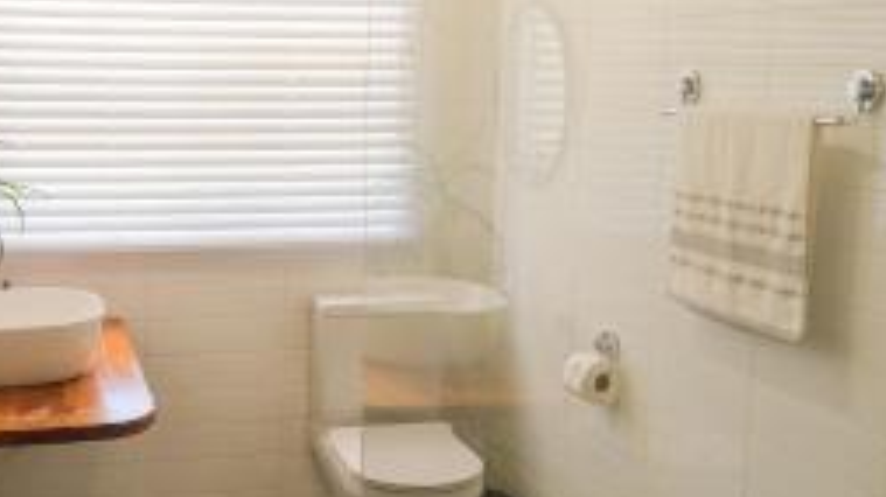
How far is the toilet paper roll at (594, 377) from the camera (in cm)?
262.3
